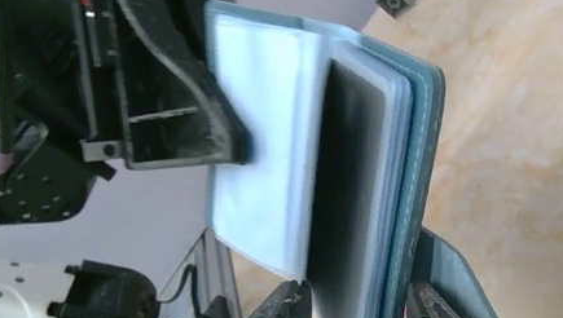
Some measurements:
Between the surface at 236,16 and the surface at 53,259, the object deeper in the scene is the surface at 53,259.
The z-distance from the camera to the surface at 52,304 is 457 mm.
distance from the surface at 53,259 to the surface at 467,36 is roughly 621 mm
